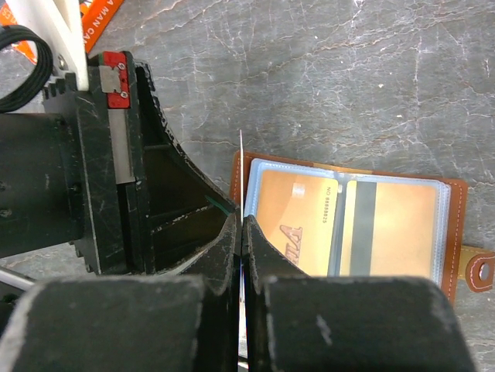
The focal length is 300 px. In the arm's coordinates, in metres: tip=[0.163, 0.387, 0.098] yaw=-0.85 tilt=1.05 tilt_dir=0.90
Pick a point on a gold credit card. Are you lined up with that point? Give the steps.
Gold credit card: pixel (389, 217)
Where the gripper would land, going straight down: (271, 223)
Gap right in the picture ~ 0.078 m
Gap up in the picture ~ 0.004 m
Picture right, in the arm's axes = (cos(yaw), sin(yaw)) = (cos(-0.85), sin(-0.85)) = (0.660, -0.751)
Picture up, in the arm's axes = (-sin(yaw), cos(yaw)) = (0.751, 0.660)
Move = gap right * picture right + gap up * picture up = 0.078 * (0.660, -0.751) + 0.004 * (0.751, 0.660) = (0.054, -0.056) m
New position = tip + move = (0.163, 0.387) + (0.054, -0.056) = (0.217, 0.331) m
Length of the move = sqrt(0.054**2 + (-0.056)**2) = 0.078 m
Lined up (within 0.02 m)? 0.078 >= 0.02, so no
